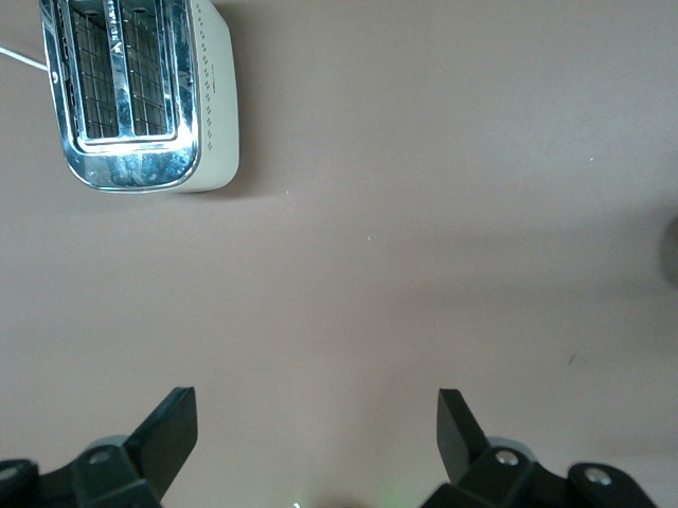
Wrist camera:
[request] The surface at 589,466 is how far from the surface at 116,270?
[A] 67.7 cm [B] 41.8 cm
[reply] [A]
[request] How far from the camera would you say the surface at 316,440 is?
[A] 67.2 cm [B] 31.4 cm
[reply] [A]
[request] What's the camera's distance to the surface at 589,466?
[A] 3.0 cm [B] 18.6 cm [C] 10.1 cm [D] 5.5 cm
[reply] [C]
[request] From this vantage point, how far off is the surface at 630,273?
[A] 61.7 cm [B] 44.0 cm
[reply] [A]
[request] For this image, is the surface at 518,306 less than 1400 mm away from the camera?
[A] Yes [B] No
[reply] [A]
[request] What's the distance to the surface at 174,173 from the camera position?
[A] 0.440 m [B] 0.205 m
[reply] [A]
